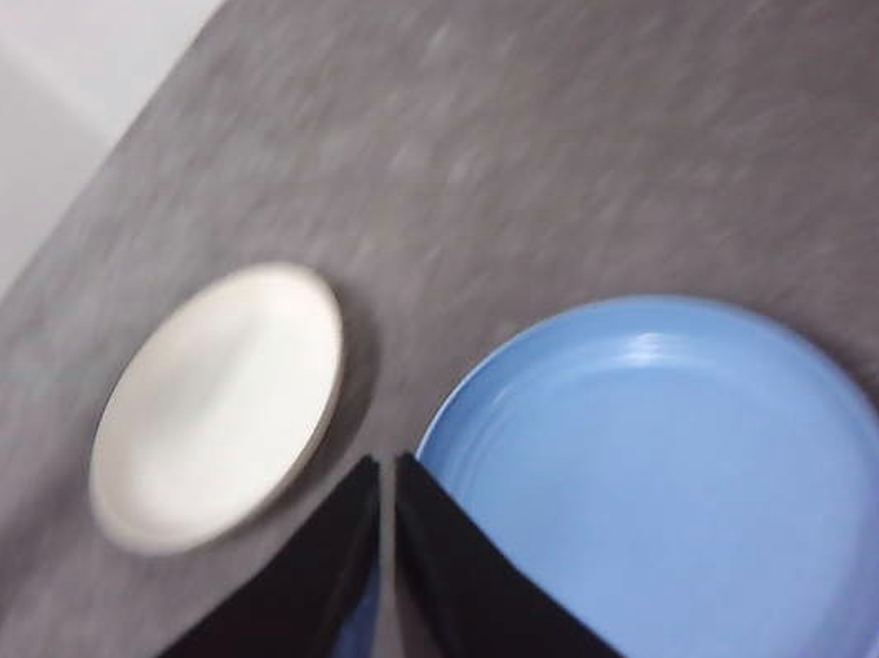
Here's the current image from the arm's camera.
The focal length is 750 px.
- How far should you strafe to line up with the blue plate at (663, 456)?
- right by 0.122 m
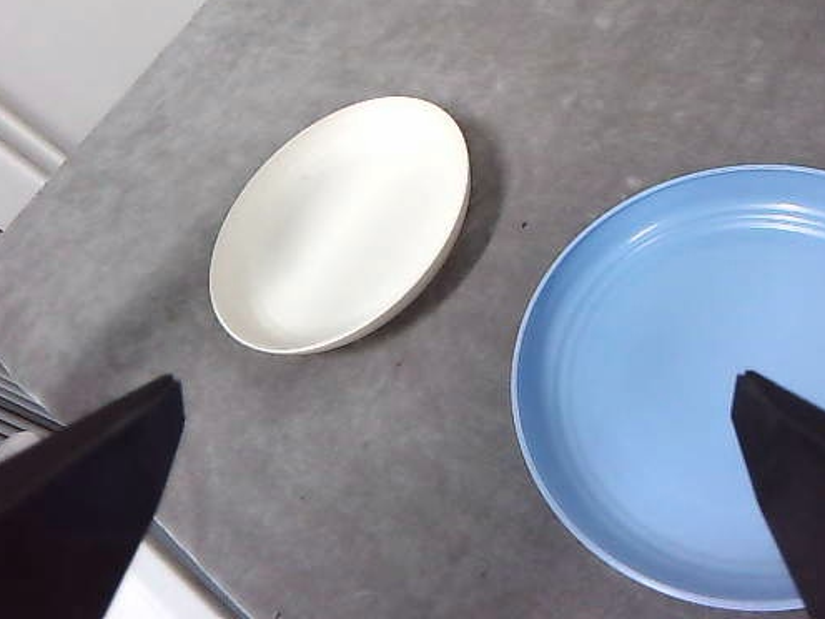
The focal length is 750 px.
- How far should you strafe to line up with the white plate at (346, 223)?
- left by 0.077 m
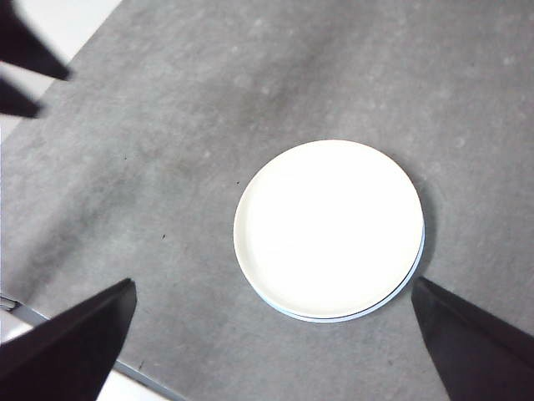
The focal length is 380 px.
- How far should you strafe to line up with the white plate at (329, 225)?
- right by 0.064 m
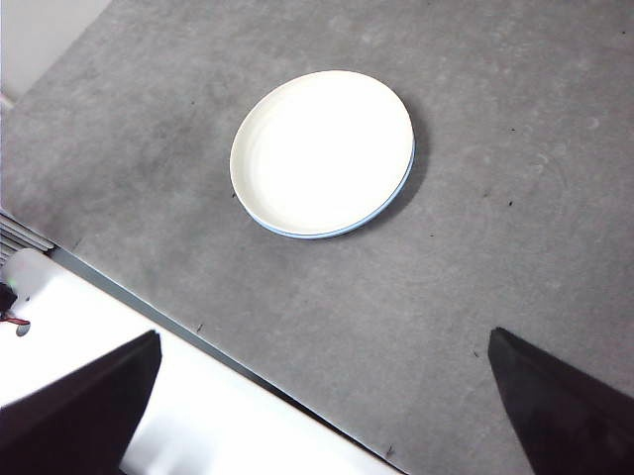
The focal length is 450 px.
- How far should you strafe to line up with the white plate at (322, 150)?
- left by 0.003 m
